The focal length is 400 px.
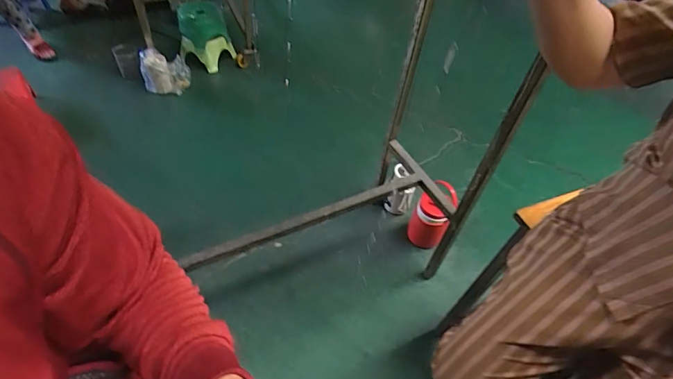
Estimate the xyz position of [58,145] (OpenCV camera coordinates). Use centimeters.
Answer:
(-15.9, -2.5, 23.1)

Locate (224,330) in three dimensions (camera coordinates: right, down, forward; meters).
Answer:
(-0.091, 0.114, 0.327)

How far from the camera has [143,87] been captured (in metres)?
1.659

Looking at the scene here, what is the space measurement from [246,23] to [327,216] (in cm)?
87.4

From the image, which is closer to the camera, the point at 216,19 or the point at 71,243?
the point at 71,243

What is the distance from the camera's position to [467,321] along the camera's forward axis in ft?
2.520

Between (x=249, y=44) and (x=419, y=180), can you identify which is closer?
(x=419, y=180)

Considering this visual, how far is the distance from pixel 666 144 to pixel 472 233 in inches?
40.15

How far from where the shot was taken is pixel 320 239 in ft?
5.146

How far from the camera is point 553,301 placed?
64.0 cm

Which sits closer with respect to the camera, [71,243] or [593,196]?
[71,243]

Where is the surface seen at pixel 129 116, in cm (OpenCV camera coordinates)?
(-90.7, -32.1, 176.9)

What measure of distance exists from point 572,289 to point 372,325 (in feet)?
2.490

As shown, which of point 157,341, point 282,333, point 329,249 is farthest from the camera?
point 329,249

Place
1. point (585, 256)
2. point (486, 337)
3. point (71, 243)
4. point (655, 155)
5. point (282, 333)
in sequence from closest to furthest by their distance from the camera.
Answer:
point (71, 243), point (655, 155), point (585, 256), point (486, 337), point (282, 333)

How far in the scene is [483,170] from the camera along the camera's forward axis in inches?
40.93

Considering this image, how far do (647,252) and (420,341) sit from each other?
2.695 feet

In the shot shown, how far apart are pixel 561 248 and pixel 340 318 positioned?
2.576 ft

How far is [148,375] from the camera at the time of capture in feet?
1.015

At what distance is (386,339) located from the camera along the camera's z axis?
4.124 feet

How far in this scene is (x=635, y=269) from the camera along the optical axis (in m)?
0.551

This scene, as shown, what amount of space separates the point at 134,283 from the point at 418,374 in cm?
106.6

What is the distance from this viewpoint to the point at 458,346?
74.4cm
